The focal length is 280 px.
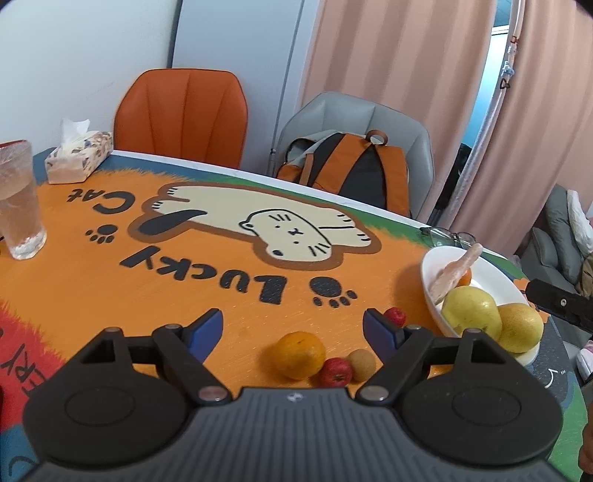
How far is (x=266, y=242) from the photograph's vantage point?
1.105 ft

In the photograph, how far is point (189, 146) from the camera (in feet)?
2.95

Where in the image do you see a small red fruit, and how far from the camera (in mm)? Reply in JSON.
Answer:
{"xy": [337, 372], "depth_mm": 195}

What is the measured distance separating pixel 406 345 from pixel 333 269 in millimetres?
240

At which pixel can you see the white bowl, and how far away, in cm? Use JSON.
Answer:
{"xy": [493, 273], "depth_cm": 33.5}

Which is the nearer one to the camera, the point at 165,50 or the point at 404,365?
the point at 404,365

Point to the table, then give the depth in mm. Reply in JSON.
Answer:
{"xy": [111, 281], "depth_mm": 233}

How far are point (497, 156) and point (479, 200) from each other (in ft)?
1.02

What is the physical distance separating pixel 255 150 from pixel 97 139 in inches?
27.45

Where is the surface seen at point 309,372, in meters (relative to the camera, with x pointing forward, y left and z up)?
(0.190, -0.012, -0.093)

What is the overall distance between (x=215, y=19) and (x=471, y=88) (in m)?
1.31

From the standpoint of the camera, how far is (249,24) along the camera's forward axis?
2.445ft

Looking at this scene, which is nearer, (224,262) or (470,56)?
(224,262)

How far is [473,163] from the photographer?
4.257ft

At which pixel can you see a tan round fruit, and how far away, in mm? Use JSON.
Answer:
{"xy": [361, 365], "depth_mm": 205}

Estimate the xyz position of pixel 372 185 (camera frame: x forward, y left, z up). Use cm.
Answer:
(67.4, -20.0, 15.9)

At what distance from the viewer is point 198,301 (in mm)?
244

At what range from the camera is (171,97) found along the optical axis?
2.616 feet

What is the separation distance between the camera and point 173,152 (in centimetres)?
89.0

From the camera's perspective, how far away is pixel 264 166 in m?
1.06

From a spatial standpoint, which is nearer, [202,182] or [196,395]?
[196,395]
